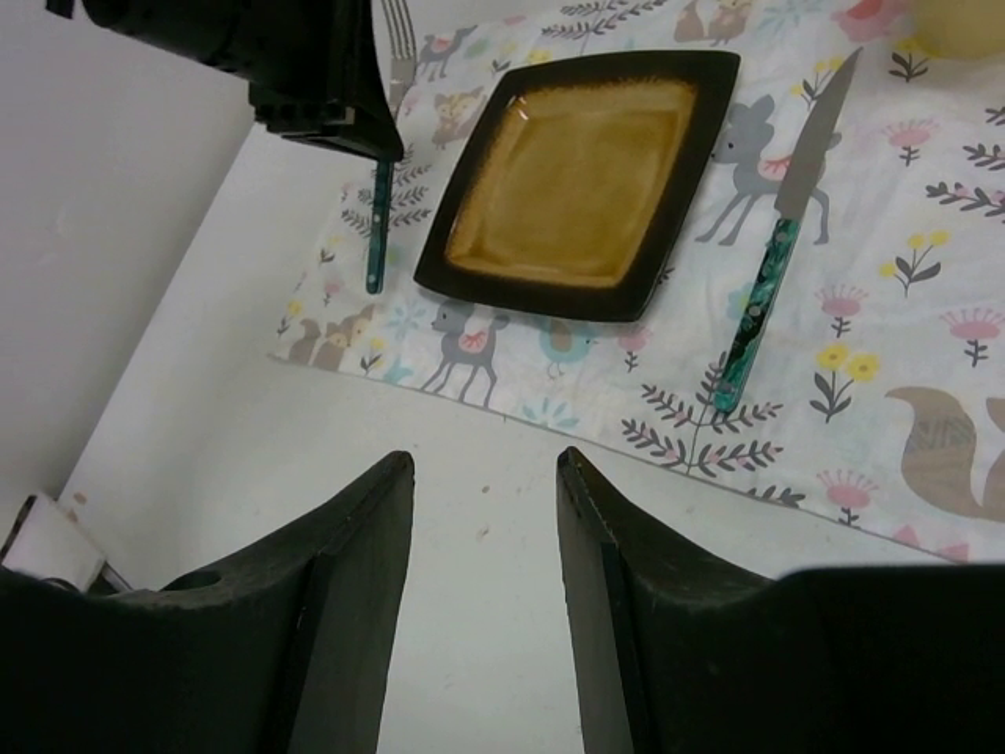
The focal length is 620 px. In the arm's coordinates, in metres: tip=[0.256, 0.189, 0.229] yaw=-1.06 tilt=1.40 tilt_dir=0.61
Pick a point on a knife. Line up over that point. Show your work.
Knife: at (796, 187)
Spot straight below the gripper: (711, 588)
Offset right in the picture ≈ 0.087 m
Offset up in the picture ≈ 0.206 m
Picture right, in the arm's axes = (cos(yaw), sin(yaw)) = (cos(-1.06), sin(-1.06)) = (0.489, -0.872)
Picture up, in the arm's axes = (-sin(yaw), cos(yaw)) = (0.872, 0.489)
Move = offset right * picture right + offset up * picture up = 0.087 * (0.489, -0.872) + 0.206 * (0.872, 0.489) = (0.222, 0.025) m
Target = tip + move = (0.256, 0.189) + (0.222, 0.025) = (0.478, 0.214) m
Length of the move = sqrt(0.222^2 + 0.025^2) = 0.223 m
Lined up before moving (within 0.02 m)? 0.223 >= 0.02, so no
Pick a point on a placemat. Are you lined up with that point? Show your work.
Placemat: at (867, 428)
Spot straight below the gripper: (711, 588)
Offset right in the picture ≈ 0.084 m
Offset up in the picture ≈ 0.062 m
Picture right, in the arm's axes = (cos(yaw), sin(yaw)) = (cos(-1.06), sin(-1.06)) = (0.489, -0.872)
Picture up, in the arm's axes = (-sin(yaw), cos(yaw)) = (0.872, 0.489)
Move = offset right * picture right + offset up * picture up = 0.084 * (0.489, -0.872) + 0.062 * (0.872, 0.489) = (0.095, -0.043) m
Target = tip + move = (0.256, 0.189) + (0.095, -0.043) = (0.351, 0.146) m
Length of the move = sqrt(0.095^2 + (-0.043)^2) = 0.104 m
Lined up (within 0.02 m)? 0.104 >= 0.02, so no
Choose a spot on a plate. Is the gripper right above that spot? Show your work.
Plate: at (577, 176)
Spot straight below the gripper: (711, 588)
Offset right in the picture ≈ -0.041 m
Offset up in the picture ≈ 0.279 m
Picture right, in the arm's axes = (cos(yaw), sin(yaw)) = (cos(-1.06), sin(-1.06)) = (0.489, -0.872)
Picture up, in the arm's axes = (-sin(yaw), cos(yaw)) = (0.872, 0.489)
Move = offset right * picture right + offset up * picture up = -0.041 * (0.489, -0.872) + 0.279 * (0.872, 0.489) = (0.223, 0.172) m
Target = tip + move = (0.256, 0.189) + (0.223, 0.172) = (0.479, 0.361) m
Length of the move = sqrt(0.223^2 + 0.172^2) = 0.282 m
Lined up (within 0.02 m)? 0.282 >= 0.02, so no
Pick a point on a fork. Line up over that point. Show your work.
Fork: at (402, 55)
Spot straight below the gripper: (711, 588)
Offset right in the picture ≈ -0.130 m
Offset up in the picture ≈ 0.369 m
Picture right, in the arm's axes = (cos(yaw), sin(yaw)) = (cos(-1.06), sin(-1.06)) = (0.489, -0.872)
Picture up, in the arm's axes = (-sin(yaw), cos(yaw)) = (0.872, 0.489)
Move = offset right * picture right + offset up * picture up = -0.130 * (0.489, -0.872) + 0.369 * (0.872, 0.489) = (0.258, 0.294) m
Target = tip + move = (0.256, 0.189) + (0.258, 0.294) = (0.514, 0.483) m
Length of the move = sqrt(0.258^2 + 0.294^2) = 0.391 m
Lined up before moving (within 0.02 m)? 0.391 >= 0.02, so no
